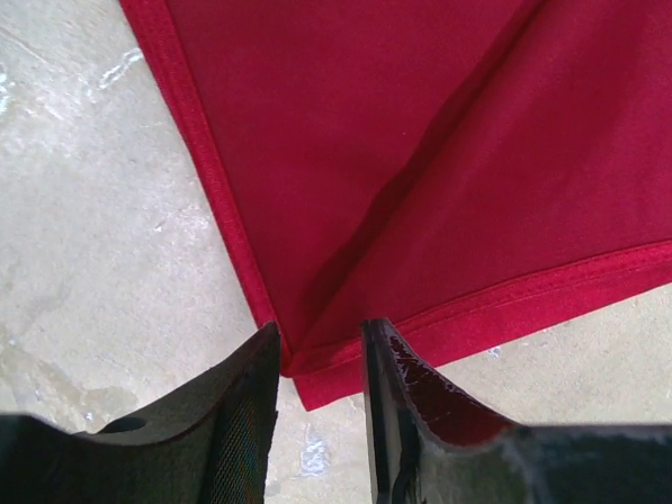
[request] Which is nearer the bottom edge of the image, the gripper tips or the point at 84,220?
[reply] The gripper tips are closer to the bottom edge than the point at 84,220.
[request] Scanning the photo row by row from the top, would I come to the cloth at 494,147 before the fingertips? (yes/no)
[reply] Yes.
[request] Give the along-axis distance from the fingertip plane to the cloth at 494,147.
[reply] The cloth at 494,147: 5 cm.
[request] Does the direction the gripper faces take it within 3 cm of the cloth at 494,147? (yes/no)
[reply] no
